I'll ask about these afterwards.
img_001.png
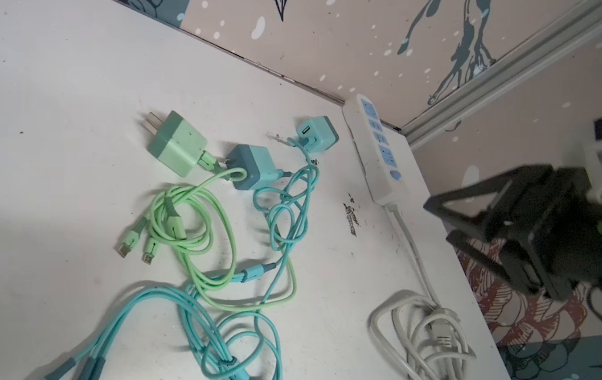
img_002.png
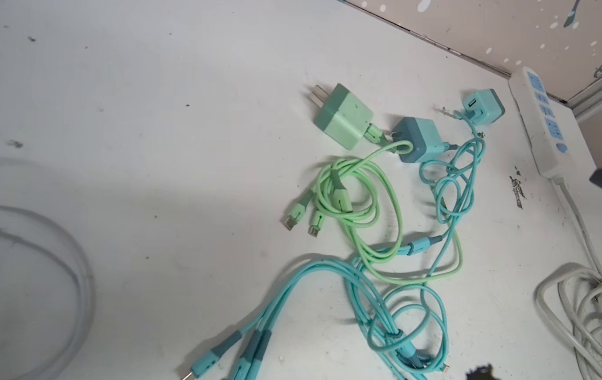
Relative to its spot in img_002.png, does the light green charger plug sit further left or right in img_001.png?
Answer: left
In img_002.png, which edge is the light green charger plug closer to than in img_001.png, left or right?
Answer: right
